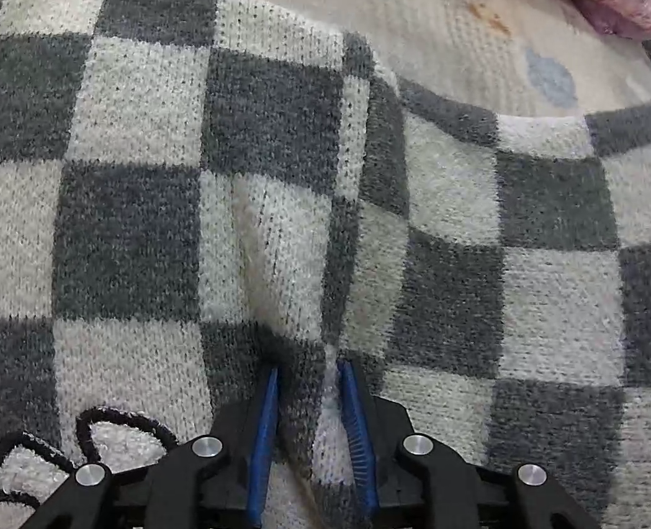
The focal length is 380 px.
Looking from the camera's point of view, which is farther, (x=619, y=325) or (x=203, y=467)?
(x=619, y=325)

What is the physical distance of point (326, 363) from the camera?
104mm

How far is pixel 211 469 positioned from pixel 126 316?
48 mm

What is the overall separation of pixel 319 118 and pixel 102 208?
0.237 feet

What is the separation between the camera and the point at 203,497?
0.062 metres

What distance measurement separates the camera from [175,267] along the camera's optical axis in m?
0.100

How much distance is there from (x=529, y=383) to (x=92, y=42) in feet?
0.610

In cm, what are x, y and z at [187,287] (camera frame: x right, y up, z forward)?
(-3.8, -0.6, 10.1)

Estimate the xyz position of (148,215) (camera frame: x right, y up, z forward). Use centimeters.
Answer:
(-4.9, 1.4, 9.8)

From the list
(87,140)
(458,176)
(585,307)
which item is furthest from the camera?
(458,176)

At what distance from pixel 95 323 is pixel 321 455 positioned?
0.236 ft

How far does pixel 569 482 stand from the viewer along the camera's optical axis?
95 millimetres

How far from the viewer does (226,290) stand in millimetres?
106

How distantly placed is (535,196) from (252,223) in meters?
0.106

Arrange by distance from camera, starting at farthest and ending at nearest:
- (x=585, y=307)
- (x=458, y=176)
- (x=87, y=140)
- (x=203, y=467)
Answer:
1. (x=458, y=176)
2. (x=585, y=307)
3. (x=87, y=140)
4. (x=203, y=467)

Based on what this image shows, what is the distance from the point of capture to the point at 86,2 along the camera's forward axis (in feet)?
0.305

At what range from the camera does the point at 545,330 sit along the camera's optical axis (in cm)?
11.5

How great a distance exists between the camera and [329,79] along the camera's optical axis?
0.398 feet

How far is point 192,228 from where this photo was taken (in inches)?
4.08

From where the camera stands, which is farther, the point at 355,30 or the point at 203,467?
the point at 355,30

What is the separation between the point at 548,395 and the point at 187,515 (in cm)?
11.2

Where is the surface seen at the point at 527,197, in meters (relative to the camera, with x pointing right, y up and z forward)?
(0.078, 0.026, 0.131)
